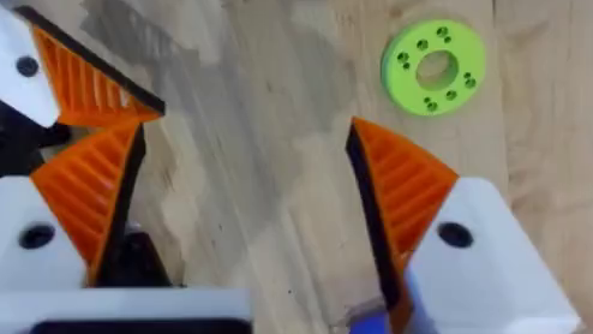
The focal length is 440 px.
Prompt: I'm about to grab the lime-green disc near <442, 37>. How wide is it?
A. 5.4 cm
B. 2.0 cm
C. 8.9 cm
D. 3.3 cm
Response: C

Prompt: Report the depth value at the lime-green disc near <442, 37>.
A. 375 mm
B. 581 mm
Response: A

